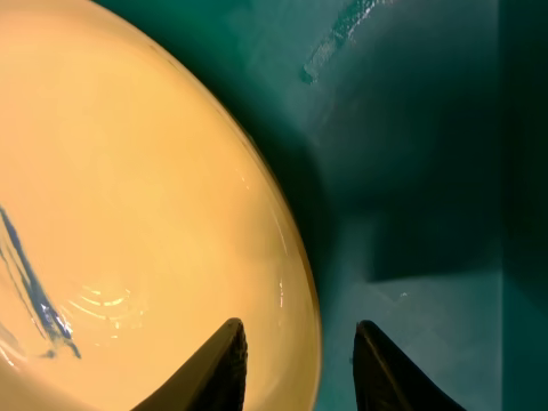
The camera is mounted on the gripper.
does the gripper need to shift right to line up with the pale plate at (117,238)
no

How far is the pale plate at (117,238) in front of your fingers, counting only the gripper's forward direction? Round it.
approximately 4 cm

